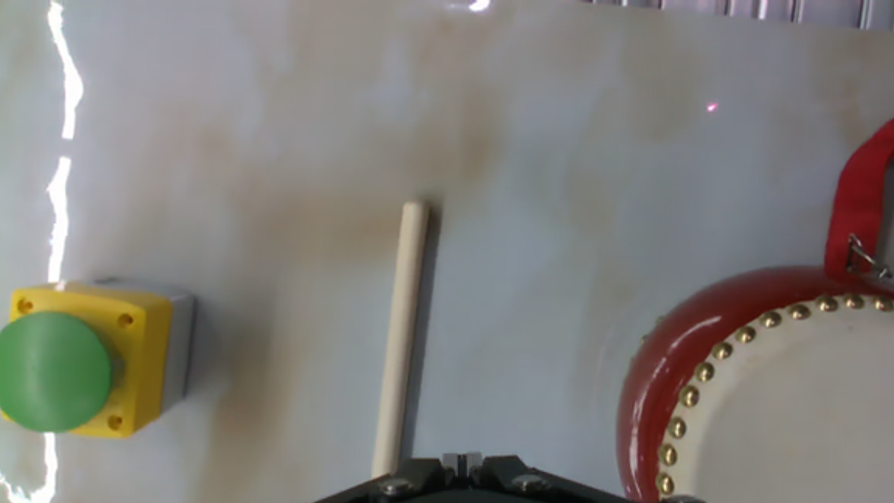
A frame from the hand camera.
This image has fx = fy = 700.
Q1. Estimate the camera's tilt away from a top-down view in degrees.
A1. 4

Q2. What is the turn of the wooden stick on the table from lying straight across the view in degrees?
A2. 83

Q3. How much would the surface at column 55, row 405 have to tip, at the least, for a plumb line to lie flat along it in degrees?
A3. 80

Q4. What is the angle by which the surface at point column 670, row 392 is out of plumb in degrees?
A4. 2

